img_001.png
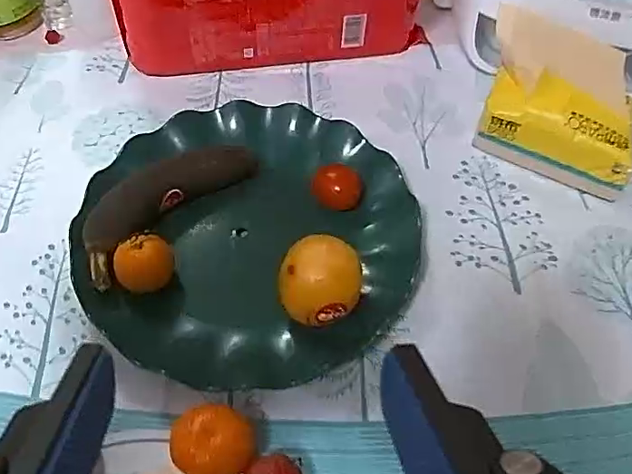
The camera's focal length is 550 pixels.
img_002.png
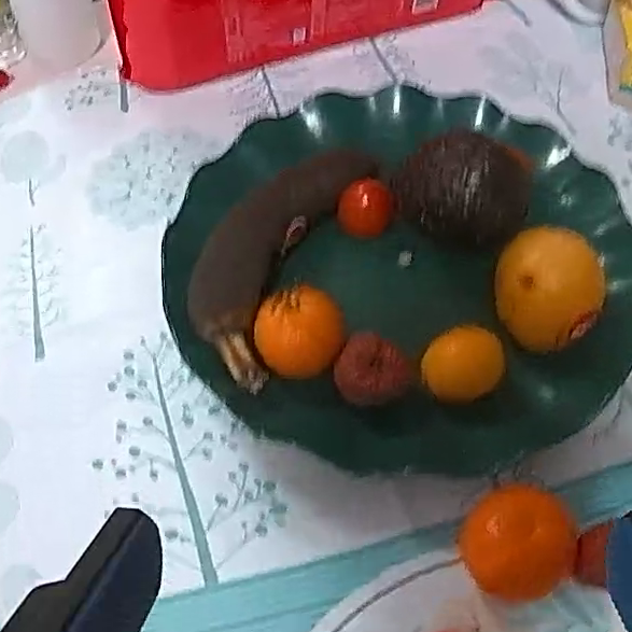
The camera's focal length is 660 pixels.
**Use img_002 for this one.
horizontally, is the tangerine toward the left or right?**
Right

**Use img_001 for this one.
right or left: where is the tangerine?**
Left

